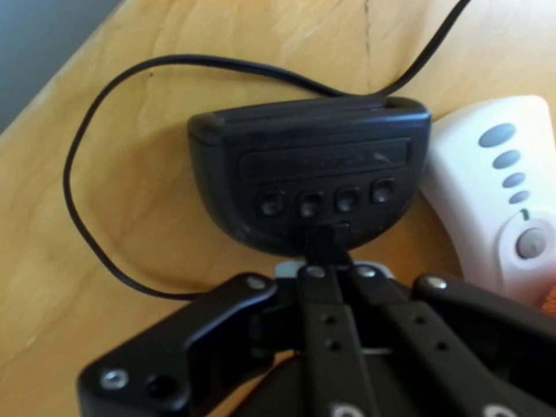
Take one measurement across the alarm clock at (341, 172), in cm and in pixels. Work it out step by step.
Physical span ≈ 8.5 cm
Edge pixels: (198, 190), (424, 163)
Apparent span = √((424 − 198)² + (190 − 163)²) = 228 px
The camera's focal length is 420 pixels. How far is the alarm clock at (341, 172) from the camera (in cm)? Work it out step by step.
Depth = focal length × physical span ÷ apparent span = 420 × 8.5 ÷ 228 = 15.7 cm
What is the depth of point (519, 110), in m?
0.18
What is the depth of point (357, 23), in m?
0.20
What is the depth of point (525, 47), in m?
0.21
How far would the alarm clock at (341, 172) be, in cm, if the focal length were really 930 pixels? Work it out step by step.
Depth = focal length × physical span ÷ apparent span = 930 × 8.5 ÷ 228 = 34.7 cm
